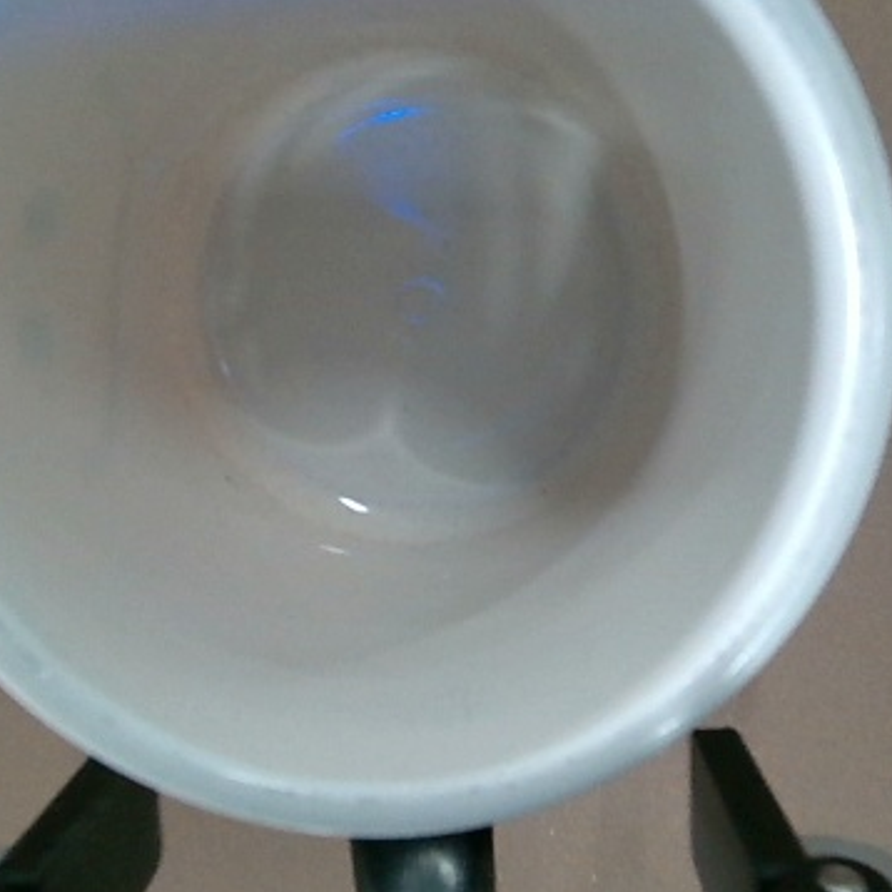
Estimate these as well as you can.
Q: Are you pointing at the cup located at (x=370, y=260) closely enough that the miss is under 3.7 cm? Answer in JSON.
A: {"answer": false}
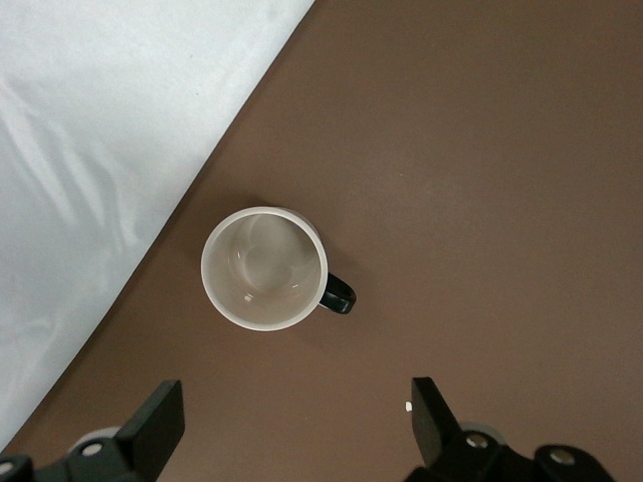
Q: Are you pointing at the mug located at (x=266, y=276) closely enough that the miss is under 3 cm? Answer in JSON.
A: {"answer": false}
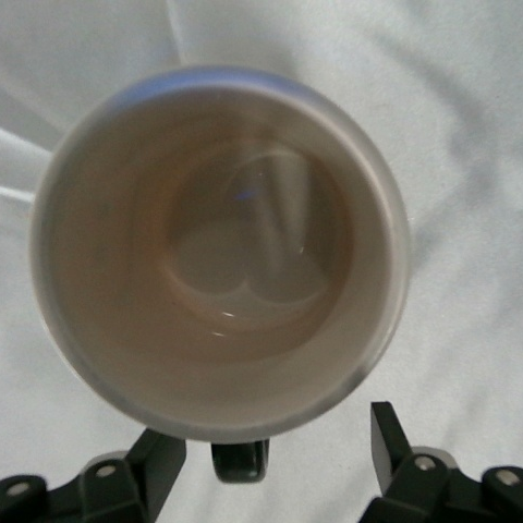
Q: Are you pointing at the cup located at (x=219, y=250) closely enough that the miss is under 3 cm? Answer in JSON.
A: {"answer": false}
